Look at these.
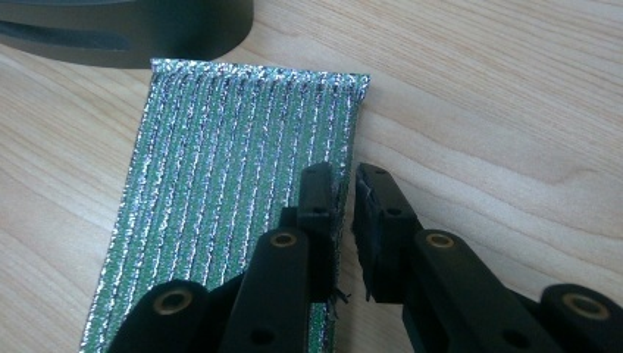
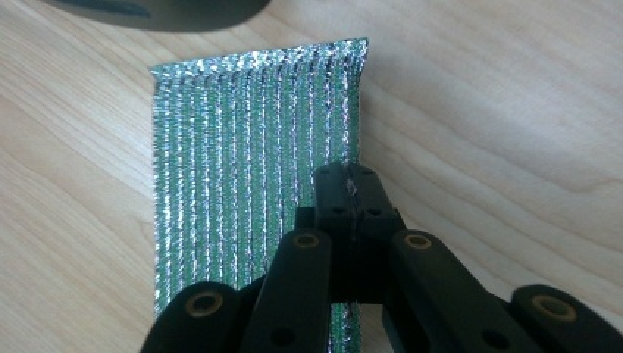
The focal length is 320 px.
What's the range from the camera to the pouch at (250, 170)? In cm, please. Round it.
The pouch at (250, 170) lies at roughly 12 centimeters from the camera.
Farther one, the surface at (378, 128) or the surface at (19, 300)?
Given the surface at (378, 128) and the surface at (19, 300), the farther one from the lens is the surface at (19, 300).
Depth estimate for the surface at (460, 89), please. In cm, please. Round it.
The surface at (460, 89) is at a depth of 13 centimeters.
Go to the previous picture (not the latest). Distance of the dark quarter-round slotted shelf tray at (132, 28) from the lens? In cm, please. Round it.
Seen from the camera, the dark quarter-round slotted shelf tray at (132, 28) lies at a depth of 12 centimeters.
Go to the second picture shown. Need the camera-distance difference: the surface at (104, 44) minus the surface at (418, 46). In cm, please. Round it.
Along the depth axis, the surface at (104, 44) lies beyond the surface at (418, 46) by 2 centimeters.
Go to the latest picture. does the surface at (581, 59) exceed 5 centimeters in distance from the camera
Yes.
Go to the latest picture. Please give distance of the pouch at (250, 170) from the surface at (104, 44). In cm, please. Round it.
The distance from the pouch at (250, 170) to the surface at (104, 44) is 10 centimeters.
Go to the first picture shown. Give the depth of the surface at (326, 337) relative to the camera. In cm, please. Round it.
The distance from the camera to the surface at (326, 337) comes out to 9 centimeters.
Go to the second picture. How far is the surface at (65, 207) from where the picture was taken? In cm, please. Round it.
The surface at (65, 207) appears at a camera distance of 15 centimeters.
